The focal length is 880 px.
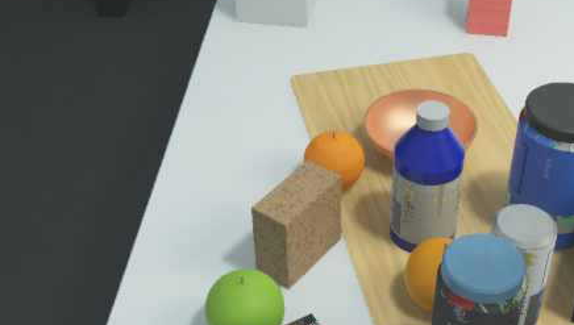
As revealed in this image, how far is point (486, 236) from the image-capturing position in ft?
2.267

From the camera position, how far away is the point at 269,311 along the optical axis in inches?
29.94

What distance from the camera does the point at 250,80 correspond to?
1.120 metres

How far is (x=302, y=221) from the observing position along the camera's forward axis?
81.3 centimetres

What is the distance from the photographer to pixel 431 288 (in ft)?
2.551

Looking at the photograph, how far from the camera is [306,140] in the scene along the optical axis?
1.024 m

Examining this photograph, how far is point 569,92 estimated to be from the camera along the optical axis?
0.817 m

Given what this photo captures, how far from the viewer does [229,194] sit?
3.135ft

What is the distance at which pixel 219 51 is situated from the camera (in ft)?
3.855
